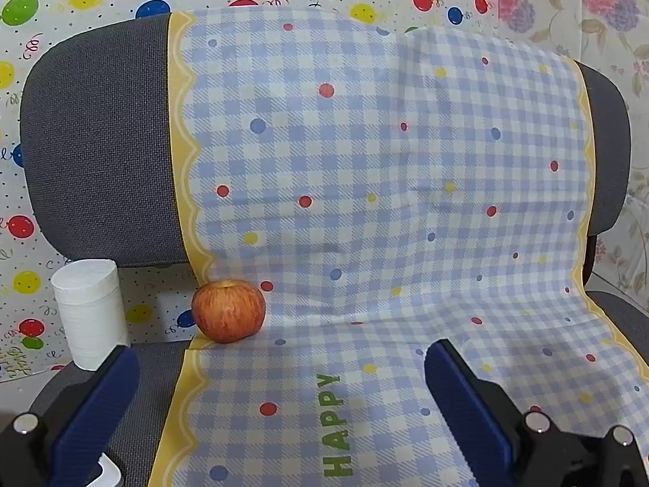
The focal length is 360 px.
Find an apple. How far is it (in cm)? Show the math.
Position in the image: (229, 310)
Edge pixels: (193, 316), (266, 305)
Apparent size = √((266 - 193)² + (316 - 305)²) = 74 px
Physical size ≈ 8.1 cm
Distance = focal length × physical size / apparent size = 360 × 8.1 / 74 = 39.4 cm
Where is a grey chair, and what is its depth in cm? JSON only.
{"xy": [97, 149], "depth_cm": 32.2}
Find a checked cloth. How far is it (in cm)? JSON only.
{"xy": [375, 231], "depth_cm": 38.6}
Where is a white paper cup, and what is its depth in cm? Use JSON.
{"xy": [90, 313], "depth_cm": 31.1}
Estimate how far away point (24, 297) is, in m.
0.458
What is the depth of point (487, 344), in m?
0.343
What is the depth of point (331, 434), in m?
0.270
